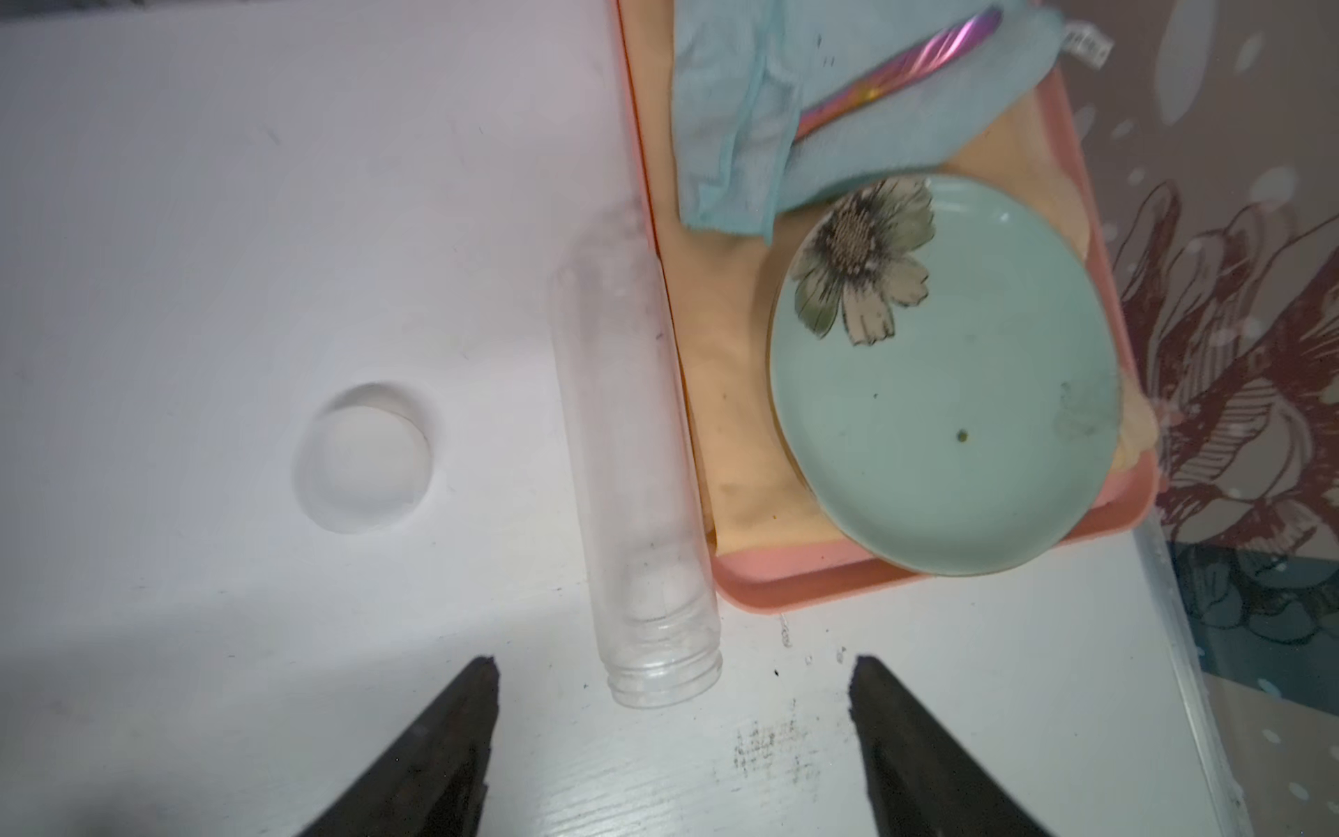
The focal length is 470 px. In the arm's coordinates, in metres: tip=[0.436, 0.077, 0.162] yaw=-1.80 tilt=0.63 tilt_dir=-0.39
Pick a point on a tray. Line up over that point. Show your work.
Tray: at (796, 581)
Spot straight below the gripper: (640, 567)
Offset right in the picture ≈ 0.082 m
Offset up in the picture ≈ -0.007 m
Picture right, in the arm's axes = (cos(yaw), sin(yaw)) = (cos(-1.80), sin(-1.80)) = (-0.227, -0.974)
Picture up, in the arm's axes = (-sin(yaw), cos(yaw)) = (0.974, -0.227)
Move = offset right × picture right + offset up × picture up = 0.082 × (-0.227, -0.974) + (-0.007) × (0.974, -0.227) = (-0.025, -0.078) m
Target = tip + move = (0.436, 0.077) + (-0.025, -0.078) = (0.411, -0.001) m
Length of the move = √((-0.025)² + (-0.078)²) = 0.082 m
Already lined up (within 0.02 m)? 0.082 ≥ 0.02, so no
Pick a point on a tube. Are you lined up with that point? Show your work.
Tube: at (639, 465)
Spot straight below the gripper: (640, 567)
Offset right in the picture ≈ -0.001 m
Offset up in the picture ≈ 0.049 m
Picture right, in the arm's axes = (cos(yaw), sin(yaw)) = (cos(-1.80), sin(-1.80)) = (-0.227, -0.974)
Picture up, in the arm's axes = (-sin(yaw), cos(yaw)) = (0.974, -0.227)
Move = offset right × picture right + offset up × picture up = -0.001 × (-0.227, -0.974) + 0.049 × (0.974, -0.227) = (0.048, -0.010) m
Target = tip + move = (0.436, 0.077) + (0.048, -0.010) = (0.484, 0.067) m
Length of the move = √(0.048² + (-0.010)²) = 0.049 m
Lined up (within 0.02 m)? 0.049 ≥ 0.02, so no
